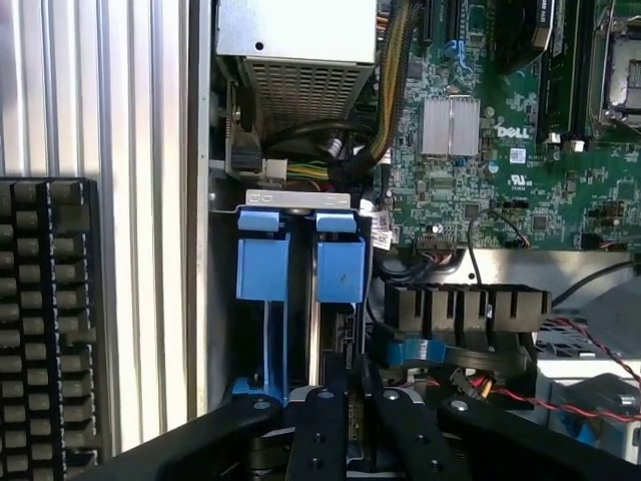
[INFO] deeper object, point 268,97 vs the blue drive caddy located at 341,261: point 268,97
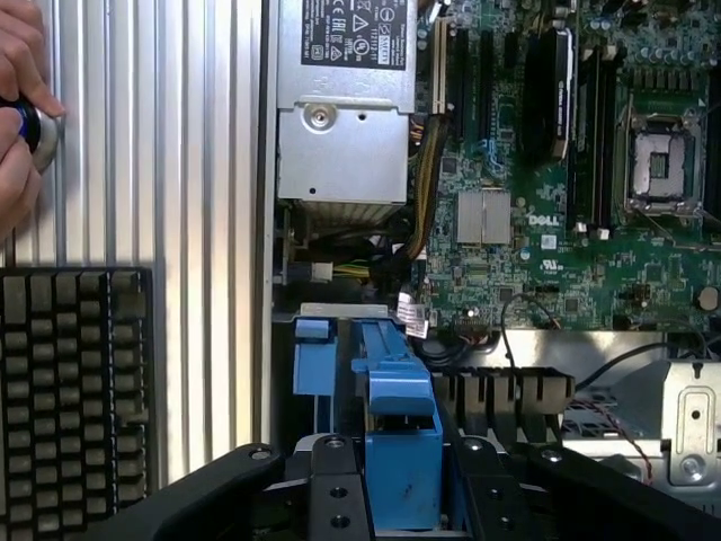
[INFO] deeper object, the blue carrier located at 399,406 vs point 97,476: point 97,476
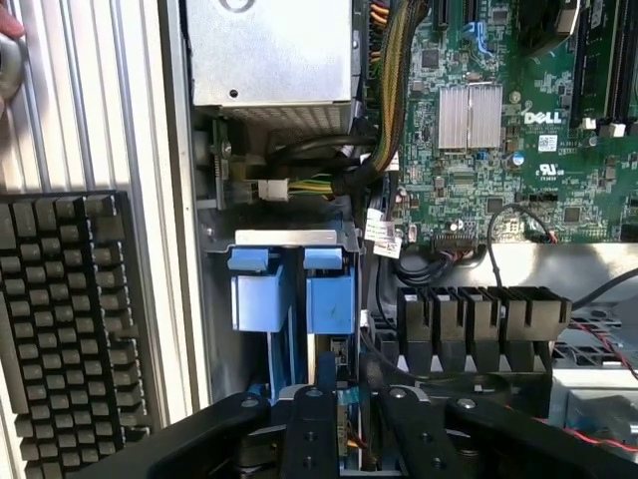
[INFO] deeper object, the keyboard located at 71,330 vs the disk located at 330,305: keyboard
